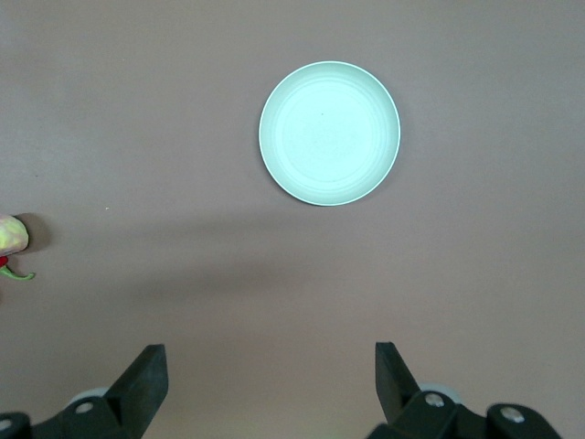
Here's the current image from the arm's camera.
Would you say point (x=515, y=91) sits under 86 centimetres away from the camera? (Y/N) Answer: Y
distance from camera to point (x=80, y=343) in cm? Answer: 63.6 centimetres
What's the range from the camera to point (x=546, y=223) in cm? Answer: 60.7 centimetres
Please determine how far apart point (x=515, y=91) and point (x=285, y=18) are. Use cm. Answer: 39.2 centimetres
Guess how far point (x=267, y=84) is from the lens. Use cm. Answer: 57.0 centimetres
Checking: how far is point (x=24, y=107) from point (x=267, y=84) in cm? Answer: 40.0 centimetres
